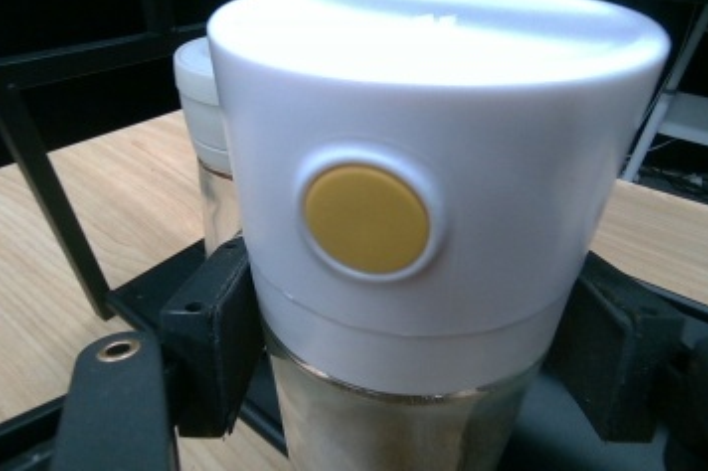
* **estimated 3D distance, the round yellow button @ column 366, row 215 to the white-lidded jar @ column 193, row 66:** 0.12 m
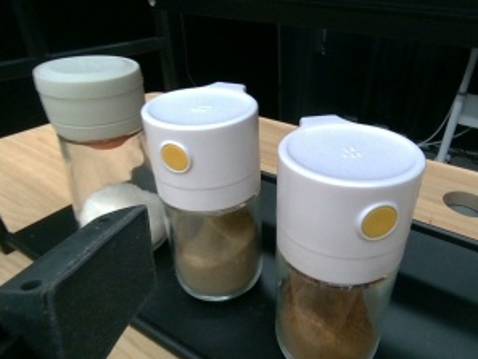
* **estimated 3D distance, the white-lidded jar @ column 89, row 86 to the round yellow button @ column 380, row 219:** 0.17 m
